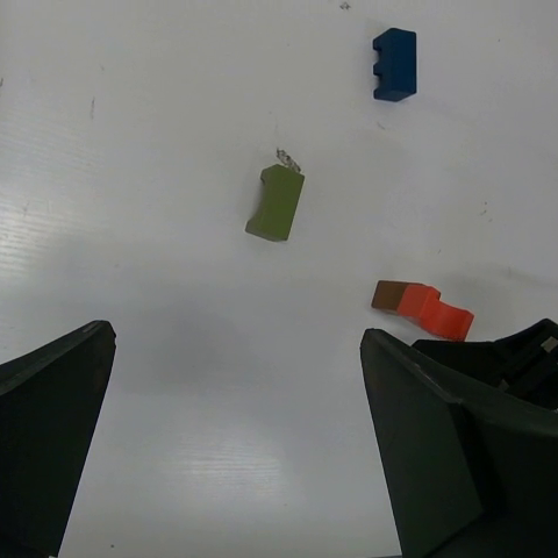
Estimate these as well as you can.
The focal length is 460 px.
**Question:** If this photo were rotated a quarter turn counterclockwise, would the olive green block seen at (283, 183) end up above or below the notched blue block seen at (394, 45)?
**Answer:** Below

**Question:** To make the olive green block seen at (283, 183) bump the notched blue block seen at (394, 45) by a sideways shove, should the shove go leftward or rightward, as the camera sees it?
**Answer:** Rightward

